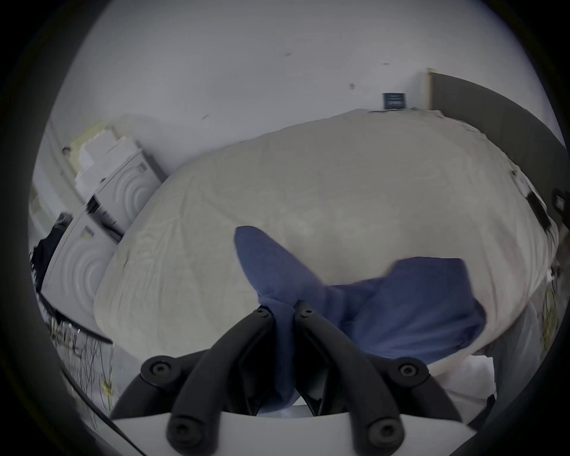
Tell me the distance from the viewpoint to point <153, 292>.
Close to 35.1 centimetres.
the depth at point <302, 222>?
Estimated at 36.3 centimetres.
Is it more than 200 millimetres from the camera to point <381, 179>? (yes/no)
Yes
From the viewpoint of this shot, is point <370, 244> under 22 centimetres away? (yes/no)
No
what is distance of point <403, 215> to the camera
It's 29.7 centimetres away.
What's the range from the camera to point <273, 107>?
Roughly 89.0 centimetres from the viewpoint.
